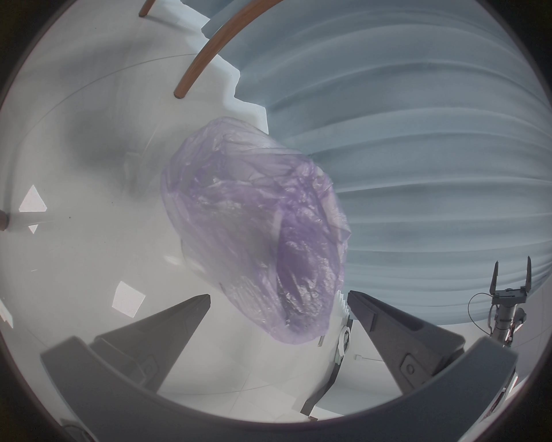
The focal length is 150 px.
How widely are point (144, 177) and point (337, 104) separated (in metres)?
0.48

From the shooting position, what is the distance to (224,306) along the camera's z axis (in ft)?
1.09

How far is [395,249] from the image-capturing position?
58.2cm

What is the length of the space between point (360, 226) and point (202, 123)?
2.482 feet

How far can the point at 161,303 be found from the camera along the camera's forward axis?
0.21 meters

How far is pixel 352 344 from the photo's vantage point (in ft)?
5.66

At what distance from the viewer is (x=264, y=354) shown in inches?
17.03

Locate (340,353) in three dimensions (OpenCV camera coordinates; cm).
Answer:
(79.4, 162.3, 136.3)

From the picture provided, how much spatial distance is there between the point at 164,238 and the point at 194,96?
339mm

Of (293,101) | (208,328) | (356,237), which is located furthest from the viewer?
(356,237)

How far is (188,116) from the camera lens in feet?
0.86

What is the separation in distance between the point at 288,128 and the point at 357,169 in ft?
0.84

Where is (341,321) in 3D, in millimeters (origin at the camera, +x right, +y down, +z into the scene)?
(839, 1281, 1596)

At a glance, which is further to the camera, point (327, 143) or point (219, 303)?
point (327, 143)

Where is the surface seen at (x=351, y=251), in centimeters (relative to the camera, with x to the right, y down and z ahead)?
(45.9, 18.0, 84.6)

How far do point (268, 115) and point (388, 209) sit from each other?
0.56 metres

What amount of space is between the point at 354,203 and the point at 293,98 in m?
0.44

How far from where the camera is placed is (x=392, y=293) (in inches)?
37.37

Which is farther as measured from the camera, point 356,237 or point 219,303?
point 356,237

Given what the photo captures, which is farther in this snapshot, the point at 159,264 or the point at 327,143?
the point at 327,143

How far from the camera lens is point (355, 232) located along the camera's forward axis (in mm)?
695

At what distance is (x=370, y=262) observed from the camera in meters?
0.78

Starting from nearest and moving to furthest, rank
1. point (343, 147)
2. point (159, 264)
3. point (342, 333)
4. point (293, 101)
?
point (159, 264), point (293, 101), point (343, 147), point (342, 333)
